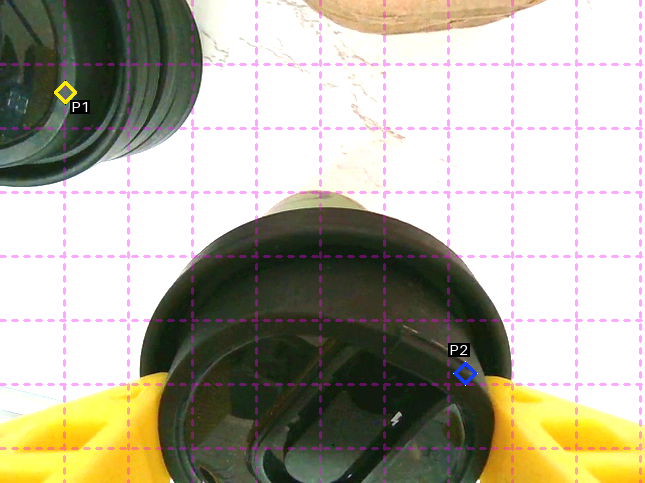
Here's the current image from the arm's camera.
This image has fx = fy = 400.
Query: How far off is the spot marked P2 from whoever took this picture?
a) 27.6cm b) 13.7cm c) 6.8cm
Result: c)
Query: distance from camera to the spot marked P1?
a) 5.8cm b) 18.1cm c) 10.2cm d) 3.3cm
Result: c)
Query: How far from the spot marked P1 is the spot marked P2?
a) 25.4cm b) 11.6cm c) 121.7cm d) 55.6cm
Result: b)
